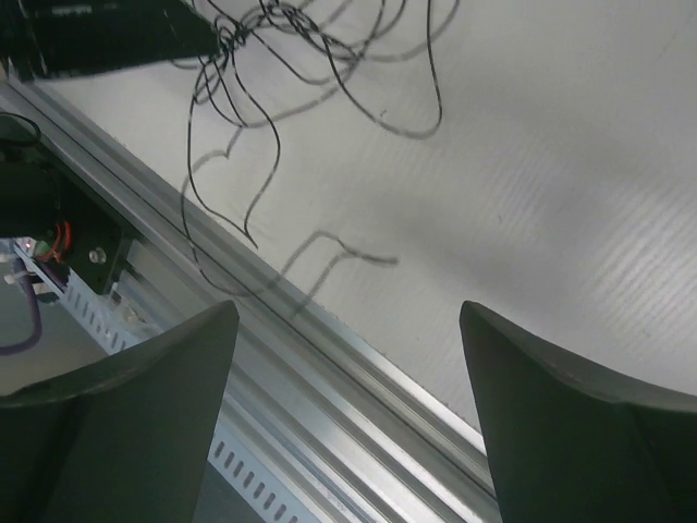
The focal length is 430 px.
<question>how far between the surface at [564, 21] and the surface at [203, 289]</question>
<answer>From the surface at [564, 21] to the surface at [203, 289] it is 10.9 inches.</answer>
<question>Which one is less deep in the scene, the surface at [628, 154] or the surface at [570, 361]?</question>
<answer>Weighing the surface at [628, 154] against the surface at [570, 361] for camera distance, the nearer is the surface at [570, 361].</answer>
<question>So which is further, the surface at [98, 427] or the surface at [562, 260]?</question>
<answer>Comparing the surface at [98, 427] with the surface at [562, 260], the object at greater depth is the surface at [562, 260].</answer>
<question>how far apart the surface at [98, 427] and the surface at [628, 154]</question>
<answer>The vector from the surface at [98, 427] to the surface at [628, 154] has a length of 8.9 inches.</answer>
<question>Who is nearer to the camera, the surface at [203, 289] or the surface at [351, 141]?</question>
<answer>When the surface at [203, 289] and the surface at [351, 141] are compared by distance to the camera, the closer is the surface at [351, 141].</answer>
